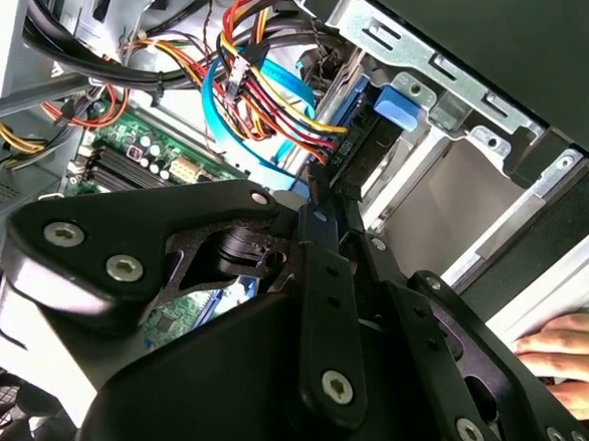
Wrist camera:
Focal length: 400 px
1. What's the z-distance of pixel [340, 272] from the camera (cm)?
The camera sees pixel [340, 272] at a depth of 9 centimetres.
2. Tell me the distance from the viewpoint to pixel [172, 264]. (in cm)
From the viewpoint of this photo, pixel [172, 264] is 9 centimetres away.
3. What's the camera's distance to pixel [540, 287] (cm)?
From the lens, pixel [540, 287] is about 36 centimetres away.
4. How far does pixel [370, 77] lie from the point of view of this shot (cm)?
The range from the camera to pixel [370, 77] is 15 centimetres.
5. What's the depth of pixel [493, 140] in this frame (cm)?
Pixel [493, 140] appears at a camera distance of 15 centimetres.
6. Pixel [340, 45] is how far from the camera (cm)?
Seen from the camera, pixel [340, 45] lies at a depth of 24 centimetres.
